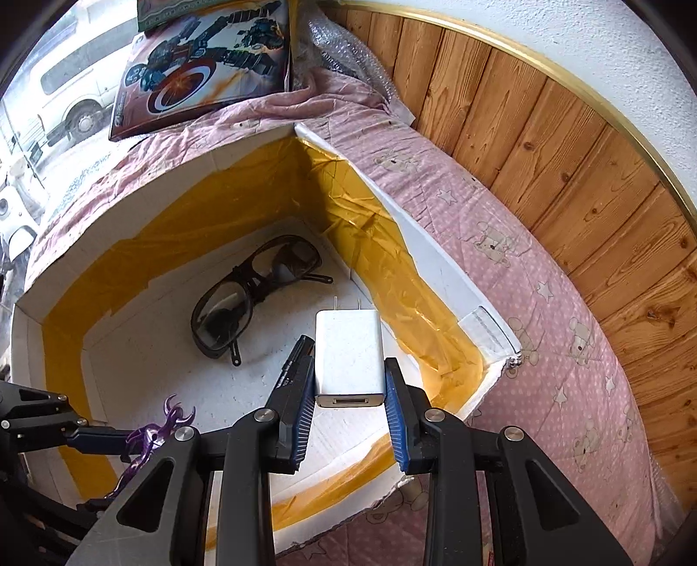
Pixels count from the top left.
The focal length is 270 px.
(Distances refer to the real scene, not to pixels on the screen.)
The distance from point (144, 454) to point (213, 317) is 0.15 metres.
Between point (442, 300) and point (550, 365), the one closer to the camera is point (442, 300).
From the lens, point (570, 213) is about 0.25 metres away.
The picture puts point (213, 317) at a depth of 0.21 metres.
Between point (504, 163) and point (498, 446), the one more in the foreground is point (498, 446).
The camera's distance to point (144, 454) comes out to 0.15 metres.
